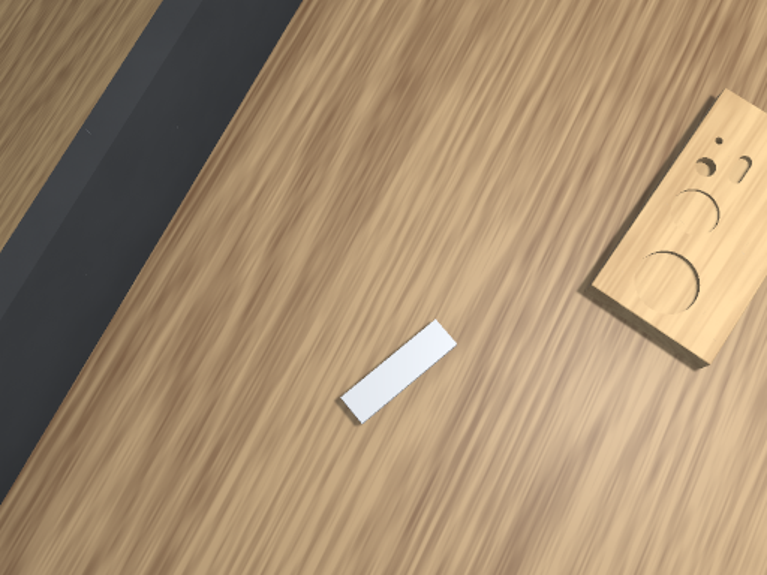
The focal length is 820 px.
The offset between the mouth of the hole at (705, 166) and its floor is 0.9cm.
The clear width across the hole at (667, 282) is 4.3cm.
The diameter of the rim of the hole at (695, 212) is 3.3cm.
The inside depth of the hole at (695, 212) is 0.3cm.
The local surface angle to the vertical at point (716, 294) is 90 deg.
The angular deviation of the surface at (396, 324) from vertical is 90 deg.
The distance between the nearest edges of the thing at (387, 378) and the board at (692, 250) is 9.7cm.
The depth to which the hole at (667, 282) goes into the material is 0.5cm.
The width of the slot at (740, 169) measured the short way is 1.0cm.
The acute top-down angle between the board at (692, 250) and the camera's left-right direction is 54 deg.
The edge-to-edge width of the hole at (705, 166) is 1.4cm.
